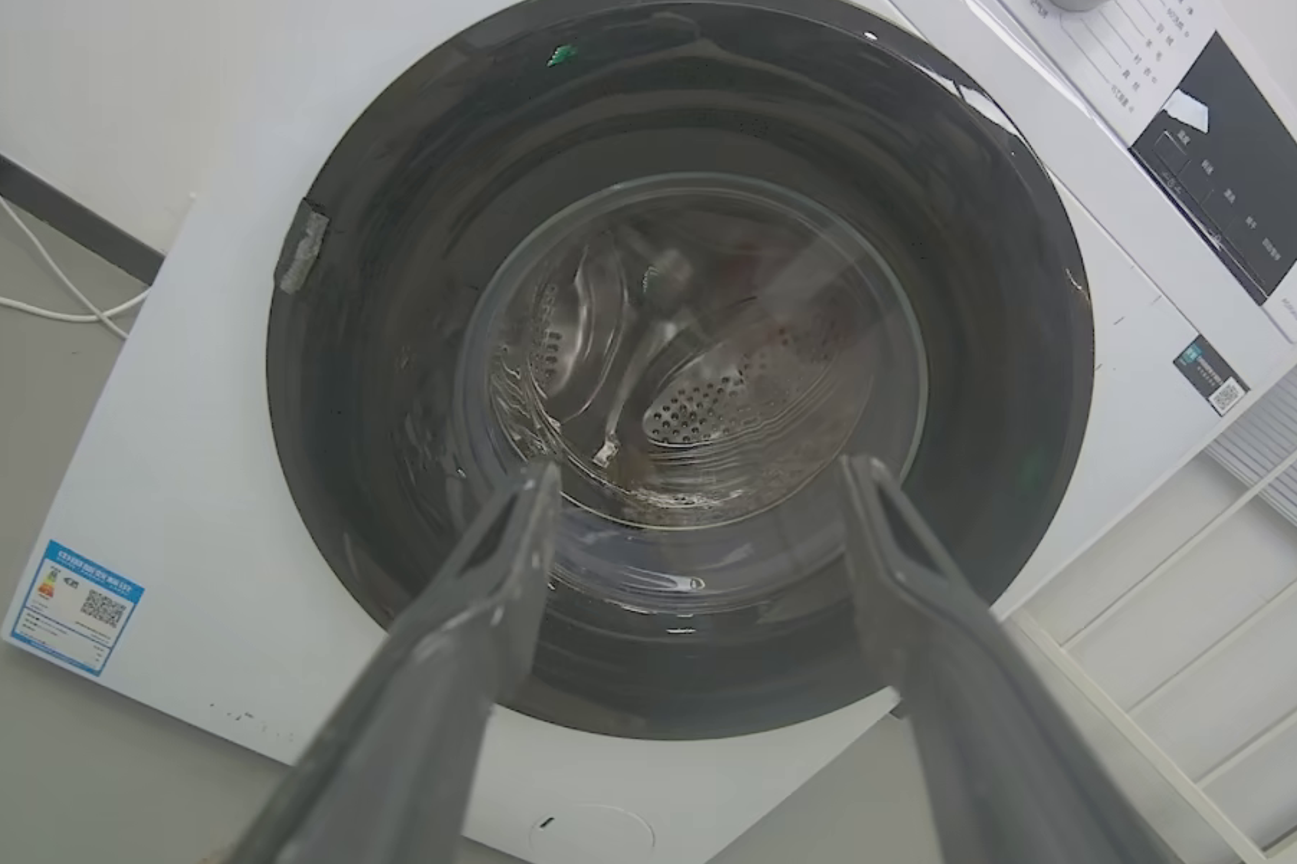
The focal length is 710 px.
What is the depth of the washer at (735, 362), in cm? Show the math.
True size ~ 61.3 cm
Endpoints: (232, 135), (1103, 528)
Apparent size = sqrt((1103 - 232)**2 + (528 - 135)**2) = 956 px
Distance = focal length * true size / apparent size = 710 * 61.3 / 956 = 45.5 cm
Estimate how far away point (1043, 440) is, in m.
0.447
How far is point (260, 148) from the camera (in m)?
0.374
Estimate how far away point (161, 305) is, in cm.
40.7
